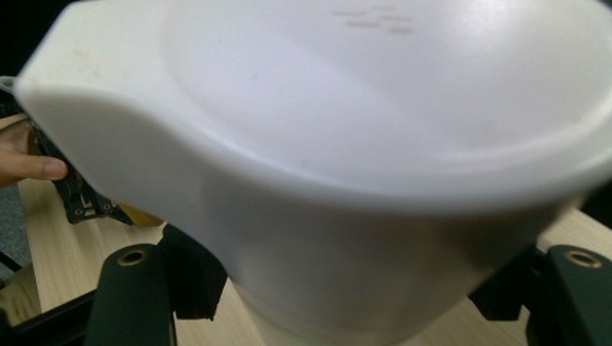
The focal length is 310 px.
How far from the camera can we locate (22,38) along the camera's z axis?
325 mm

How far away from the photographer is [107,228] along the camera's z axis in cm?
33.9

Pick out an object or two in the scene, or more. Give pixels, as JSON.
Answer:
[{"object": "white lid", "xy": [376, 108]}]

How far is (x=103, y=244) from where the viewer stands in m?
0.327

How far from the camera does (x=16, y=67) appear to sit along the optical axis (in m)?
0.339

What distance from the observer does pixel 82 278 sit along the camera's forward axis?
30.4 centimetres

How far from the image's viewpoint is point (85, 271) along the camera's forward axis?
30.8cm

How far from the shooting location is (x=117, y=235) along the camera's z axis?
0.333 m

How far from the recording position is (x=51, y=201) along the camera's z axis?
0.365 metres
